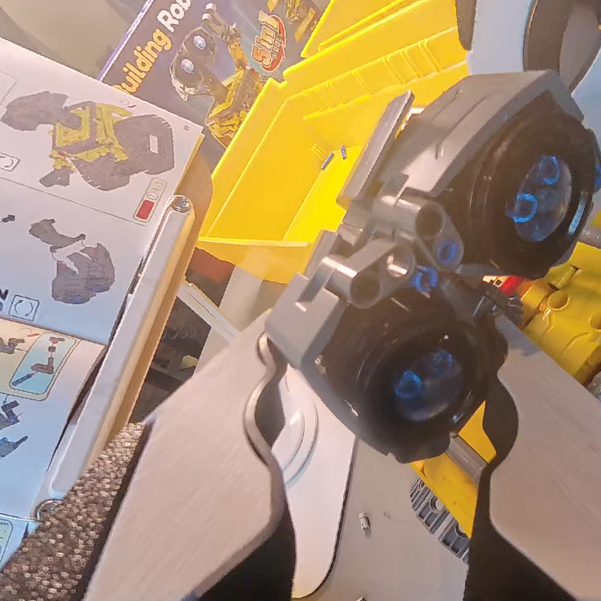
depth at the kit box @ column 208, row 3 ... 24 in
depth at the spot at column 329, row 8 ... 22 in
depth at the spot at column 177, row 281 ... 13 in
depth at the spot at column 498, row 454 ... 4 in
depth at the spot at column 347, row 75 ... 19 in
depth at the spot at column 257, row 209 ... 23 in
